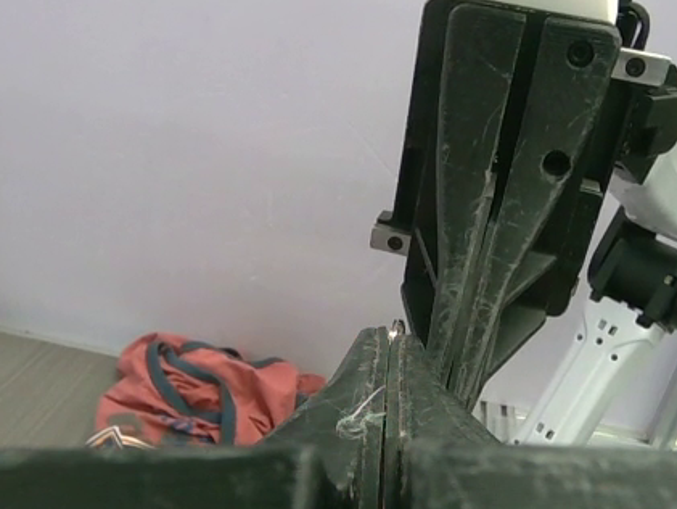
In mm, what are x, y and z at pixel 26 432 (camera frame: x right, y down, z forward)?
(-359, 206, 750)

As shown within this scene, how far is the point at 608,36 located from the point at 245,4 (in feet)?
2.024

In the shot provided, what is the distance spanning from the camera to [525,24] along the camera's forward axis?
7.23 inches

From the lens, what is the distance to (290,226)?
0.824m

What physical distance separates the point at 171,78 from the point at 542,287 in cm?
66.0

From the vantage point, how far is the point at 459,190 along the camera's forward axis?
0.186 meters

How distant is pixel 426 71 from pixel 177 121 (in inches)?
25.26

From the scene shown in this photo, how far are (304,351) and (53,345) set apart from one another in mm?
347

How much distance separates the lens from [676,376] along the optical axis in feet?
2.603

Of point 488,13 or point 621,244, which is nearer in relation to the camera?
point 488,13

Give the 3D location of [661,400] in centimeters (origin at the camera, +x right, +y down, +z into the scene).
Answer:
(44.2, 19.9, 81.7)

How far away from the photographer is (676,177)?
0.415 m

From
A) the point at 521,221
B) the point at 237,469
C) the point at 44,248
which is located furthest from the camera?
the point at 44,248

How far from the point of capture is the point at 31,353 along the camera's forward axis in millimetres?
883

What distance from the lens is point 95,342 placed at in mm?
955

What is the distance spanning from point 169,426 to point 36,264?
355 millimetres

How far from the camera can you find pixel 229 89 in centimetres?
76.9

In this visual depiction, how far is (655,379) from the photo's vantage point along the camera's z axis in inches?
31.87

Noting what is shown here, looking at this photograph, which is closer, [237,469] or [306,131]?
[237,469]

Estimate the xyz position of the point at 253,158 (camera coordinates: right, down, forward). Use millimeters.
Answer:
(-104, -118, 797)

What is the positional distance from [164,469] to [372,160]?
2.441ft

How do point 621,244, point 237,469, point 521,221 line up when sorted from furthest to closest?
point 621,244 > point 521,221 > point 237,469
